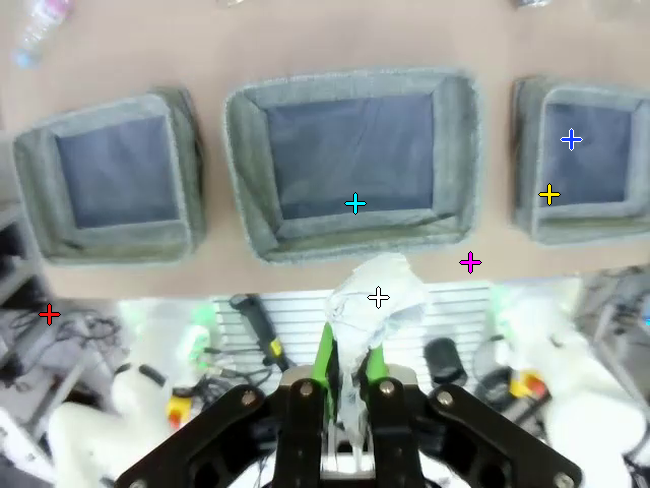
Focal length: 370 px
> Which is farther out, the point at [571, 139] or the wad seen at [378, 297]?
Farther: the point at [571, 139]
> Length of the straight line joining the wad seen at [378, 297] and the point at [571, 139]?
They're about 0.493 m apart.
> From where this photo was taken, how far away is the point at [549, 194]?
Estimated at 0.483 m.
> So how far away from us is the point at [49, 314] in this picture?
Maybe 1.433 m.
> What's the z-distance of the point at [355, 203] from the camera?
I'd say 0.498 m.
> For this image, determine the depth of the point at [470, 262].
0.545 m, roughly.
